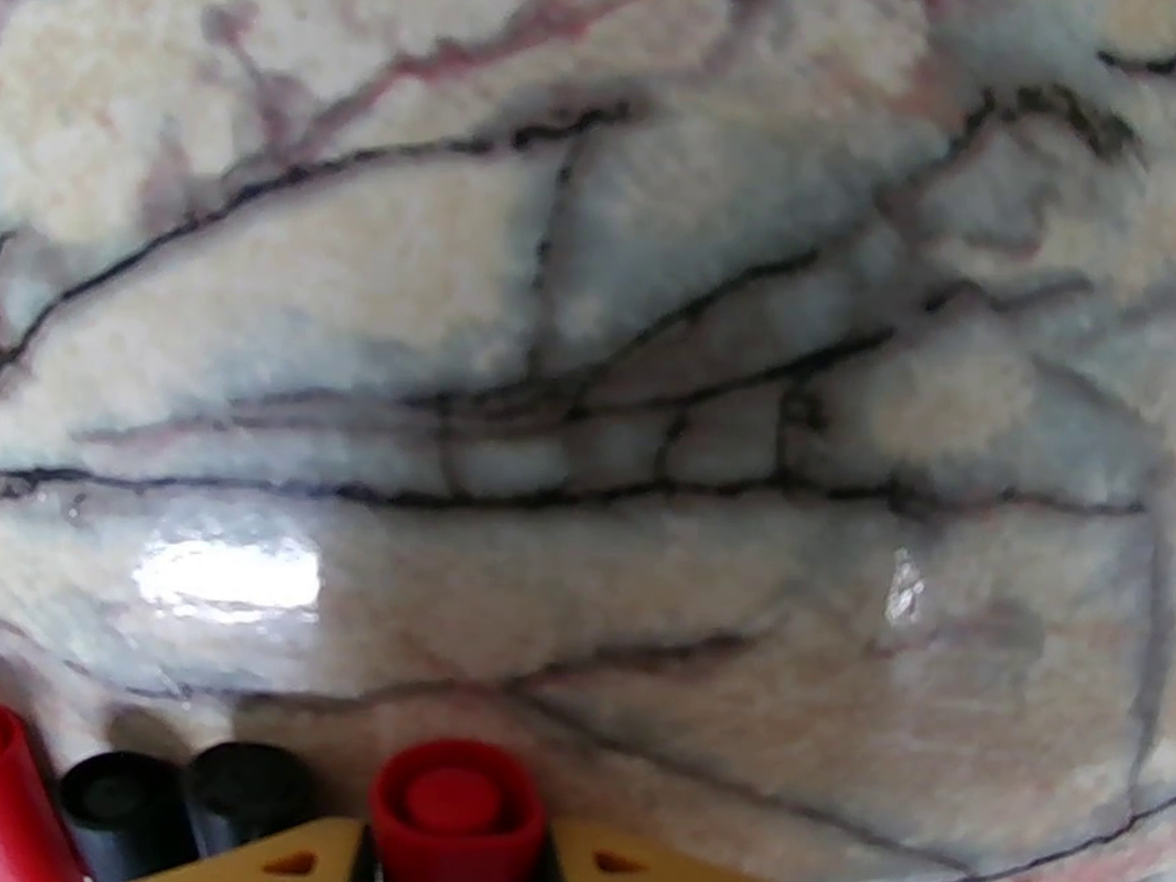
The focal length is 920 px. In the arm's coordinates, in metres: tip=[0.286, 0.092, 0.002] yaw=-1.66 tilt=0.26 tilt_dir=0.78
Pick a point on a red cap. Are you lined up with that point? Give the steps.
Red cap: at (458, 820)
Going straight down, the gripper lands at: (482, 788)
Gap right in the picture ≈ 0.000 m
Gap up in the picture ≈ 0.005 m, after correcting for the viewing angle (in raw pixels, the point is below the landing spot)
Picture right, in the arm's axes = (cos(yaw), sin(yaw)) = (cos(-1.66), sin(-1.66)) = (-0.089, -0.996)
Picture up, in the arm's axes = (-sin(yaw), cos(yaw)) = (0.996, -0.089)
Move = gap right · picture right + gap up · picture up = 0.000 · (-0.089, -0.996) + 0.005 · (0.996, -0.089) = (0.005, 0.000) m
Target = tip + move = (0.286, 0.092) + (0.005, 0.000) = (0.291, 0.092) m
Distance to move = √(0.005² + 0.000²) = 0.005 m
Lined up (within 0.02 m)? 0.005 < 0.02, so yes
